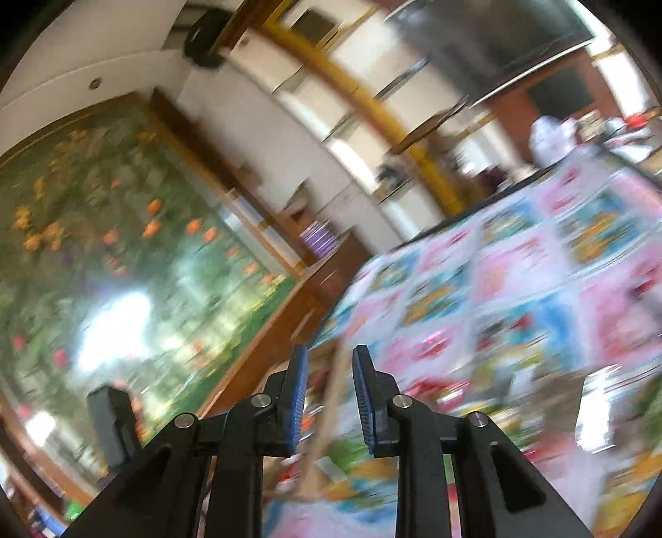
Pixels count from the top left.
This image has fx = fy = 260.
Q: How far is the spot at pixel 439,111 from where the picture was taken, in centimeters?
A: The camera is 111.7 cm from the spot at pixel 439,111.
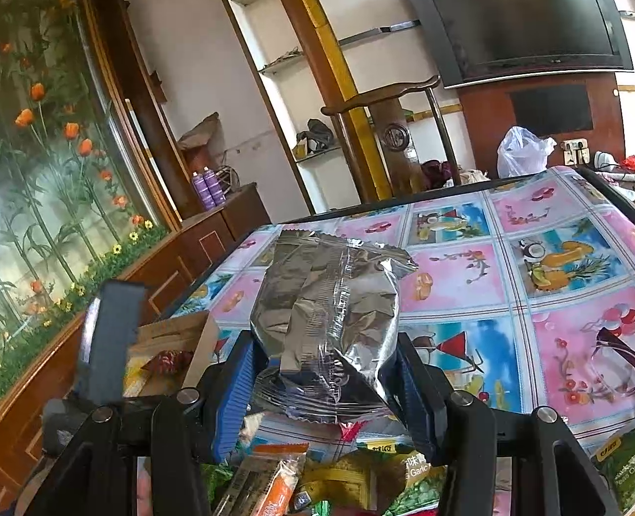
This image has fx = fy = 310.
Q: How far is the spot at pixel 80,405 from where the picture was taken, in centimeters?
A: The camera is 10.4 cm from the spot at pixel 80,405.
